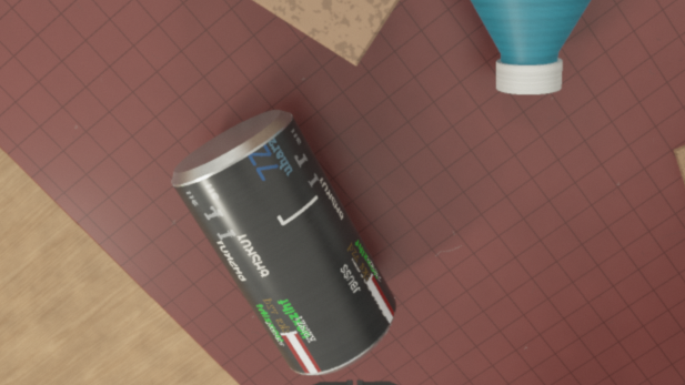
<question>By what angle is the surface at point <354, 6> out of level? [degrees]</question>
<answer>About 0 deg</answer>
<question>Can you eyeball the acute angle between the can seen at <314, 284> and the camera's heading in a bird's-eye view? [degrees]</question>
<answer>About 26 deg</answer>
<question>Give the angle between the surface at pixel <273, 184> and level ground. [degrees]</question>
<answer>About 29 deg</answer>
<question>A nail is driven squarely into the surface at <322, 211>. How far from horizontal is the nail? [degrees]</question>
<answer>About 34 deg</answer>
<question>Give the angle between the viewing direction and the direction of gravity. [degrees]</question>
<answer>About 21 deg</answer>
